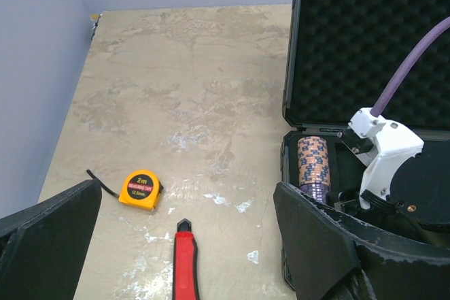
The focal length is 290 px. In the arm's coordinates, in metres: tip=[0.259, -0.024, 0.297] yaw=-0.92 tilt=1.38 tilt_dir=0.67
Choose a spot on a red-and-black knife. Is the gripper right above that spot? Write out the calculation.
Red-and-black knife: at (184, 286)
Where the gripper would land: (216, 266)
Error right in the image ~ -0.039 m
Error up in the image ~ -0.025 m
Image right, in the arm's axes = (cos(yaw), sin(yaw)) = (cos(-0.92), sin(-0.92)) = (0.606, -0.796)
Image up, in the arm's axes = (-sin(yaw), cos(yaw)) = (0.796, 0.606)
Move = error right * image right + error up * image up = -0.039 * (0.606, -0.796) + (-0.025) * (0.796, 0.606) = (-0.044, 0.016) m
Goal = tip + move = (0.259, -0.024) + (-0.044, 0.016) = (0.215, -0.008) m
Length of the move = sqrt((-0.044)**2 + 0.016**2) = 0.047 m
Lined up (within 0.02 m)? 0.047 >= 0.02, so no
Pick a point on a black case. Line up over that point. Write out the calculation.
Black case: at (364, 14)
Where the gripper would land: (216, 266)
Error right in the image ~ 0.212 m
Error up in the image ~ 0.286 m
Image right, in the arm's axes = (cos(yaw), sin(yaw)) = (cos(-0.92), sin(-0.92)) = (0.606, -0.796)
Image up, in the arm's axes = (-sin(yaw), cos(yaw)) = (0.796, 0.606)
Move = error right * image right + error up * image up = 0.212 * (0.606, -0.796) + 0.286 * (0.796, 0.606) = (0.356, 0.005) m
Goal = tip + move = (0.259, -0.024) + (0.356, 0.005) = (0.615, -0.019) m
Length of the move = sqrt(0.356**2 + 0.005**2) = 0.356 m
Lined up to begin with (within 0.02 m)? 0.356 >= 0.02, so no
